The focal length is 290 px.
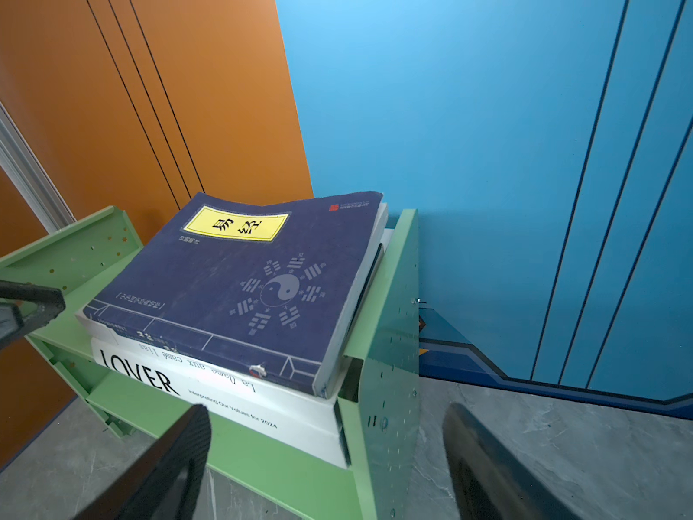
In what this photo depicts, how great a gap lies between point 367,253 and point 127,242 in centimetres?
51.3

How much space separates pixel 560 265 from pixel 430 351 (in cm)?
23.8

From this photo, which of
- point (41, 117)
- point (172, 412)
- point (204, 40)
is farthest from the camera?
point (41, 117)

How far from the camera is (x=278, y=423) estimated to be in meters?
0.193

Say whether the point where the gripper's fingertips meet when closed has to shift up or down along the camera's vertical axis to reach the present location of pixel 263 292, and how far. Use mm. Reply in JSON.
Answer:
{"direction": "up", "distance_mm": 29}

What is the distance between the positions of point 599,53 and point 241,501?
2.158 feet

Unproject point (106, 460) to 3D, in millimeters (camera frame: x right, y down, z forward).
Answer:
(-427, 334, 493)

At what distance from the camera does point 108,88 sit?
0.426m

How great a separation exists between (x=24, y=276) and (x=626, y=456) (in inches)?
33.56

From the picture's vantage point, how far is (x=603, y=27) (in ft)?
0.892

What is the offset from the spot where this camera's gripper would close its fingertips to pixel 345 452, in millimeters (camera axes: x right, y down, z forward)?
(7, 61, 84)

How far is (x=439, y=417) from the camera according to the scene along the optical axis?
0.493m

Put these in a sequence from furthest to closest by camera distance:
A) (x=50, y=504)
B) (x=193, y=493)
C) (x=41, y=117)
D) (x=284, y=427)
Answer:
(x=41, y=117) → (x=50, y=504) → (x=284, y=427) → (x=193, y=493)

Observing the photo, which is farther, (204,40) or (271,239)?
(204,40)

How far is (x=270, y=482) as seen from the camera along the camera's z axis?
1.078ft

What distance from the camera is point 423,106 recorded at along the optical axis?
1.106 ft

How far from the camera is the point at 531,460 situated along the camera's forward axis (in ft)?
1.420

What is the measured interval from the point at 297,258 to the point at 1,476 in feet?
2.495

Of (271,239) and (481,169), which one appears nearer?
(271,239)

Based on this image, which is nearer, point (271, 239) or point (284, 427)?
point (284, 427)

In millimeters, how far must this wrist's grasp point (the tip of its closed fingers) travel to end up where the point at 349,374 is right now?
62

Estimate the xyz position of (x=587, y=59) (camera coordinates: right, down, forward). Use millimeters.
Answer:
(223, -175, 286)

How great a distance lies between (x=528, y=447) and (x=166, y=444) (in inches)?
20.62

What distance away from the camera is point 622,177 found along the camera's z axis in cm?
32.9

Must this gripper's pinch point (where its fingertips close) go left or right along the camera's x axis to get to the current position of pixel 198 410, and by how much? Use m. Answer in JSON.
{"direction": "left", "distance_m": 0.037}

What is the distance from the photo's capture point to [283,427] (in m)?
0.192

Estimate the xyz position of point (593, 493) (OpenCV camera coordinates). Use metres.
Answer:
(0.307, 0.274, 0.398)
